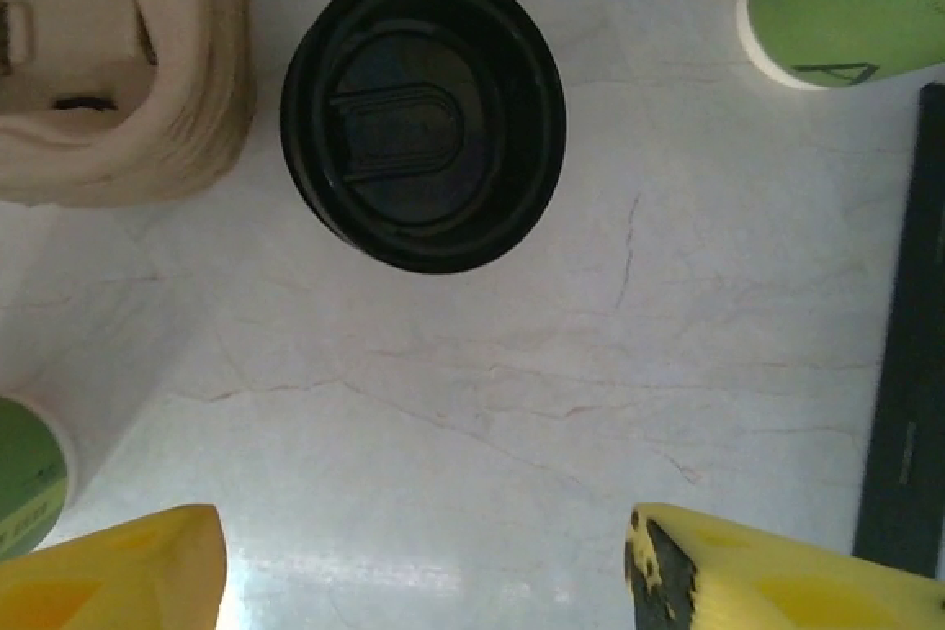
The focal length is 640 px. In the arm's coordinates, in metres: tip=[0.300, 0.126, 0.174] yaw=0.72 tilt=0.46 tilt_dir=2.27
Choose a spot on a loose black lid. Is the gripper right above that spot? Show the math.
Loose black lid: pixel (422, 115)
Where the gripper would land: (418, 385)
Error right in the picture ≈ 0.002 m
Error up in the picture ≈ 0.094 m
Picture right, in the arm's axes = (cos(yaw), sin(yaw)) = (cos(0.72), sin(0.72)) = (0.752, 0.659)
Picture up, in the arm's axes = (-sin(yaw), cos(yaw)) = (-0.659, 0.752)
Move = error right · picture right + error up · picture up = 0.002 · (0.752, 0.659) + 0.094 · (-0.659, 0.752) = (-0.060, 0.072) m
Target = tip + move = (0.300, 0.126) + (-0.060, 0.072) = (0.240, 0.198) m
Length of the move = √((-0.060)² + 0.072²) = 0.094 m
Lined up (within 0.02 m)? 0.094 ≥ 0.02, so no
